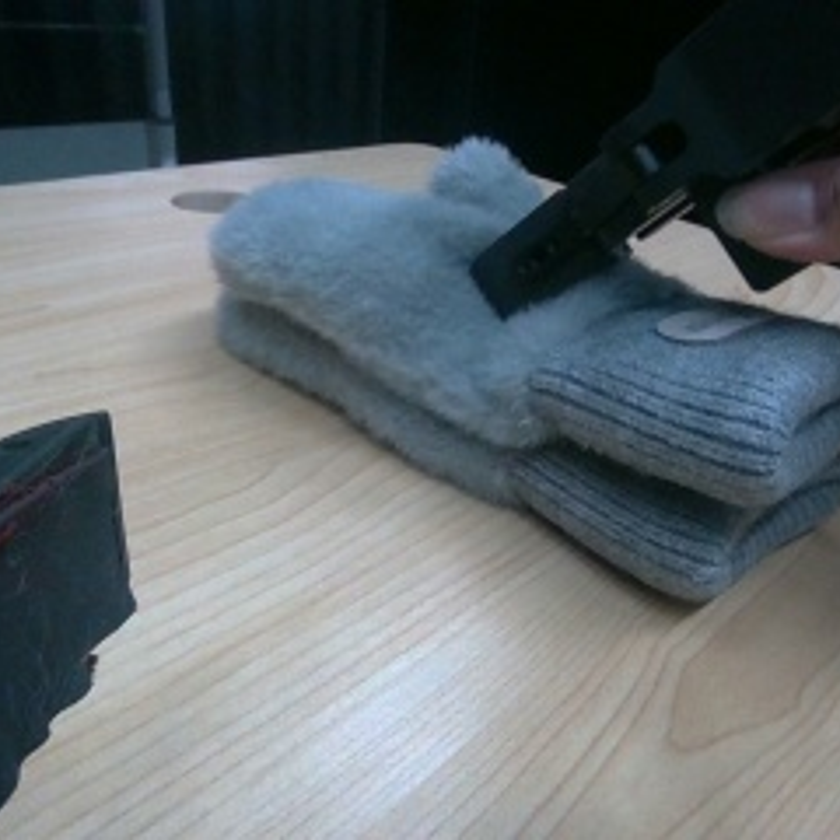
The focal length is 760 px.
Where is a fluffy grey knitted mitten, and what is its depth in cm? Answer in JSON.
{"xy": [649, 411], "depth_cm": 17.4}
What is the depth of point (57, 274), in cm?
34.6
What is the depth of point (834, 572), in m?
0.21
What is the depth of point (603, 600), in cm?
18.9
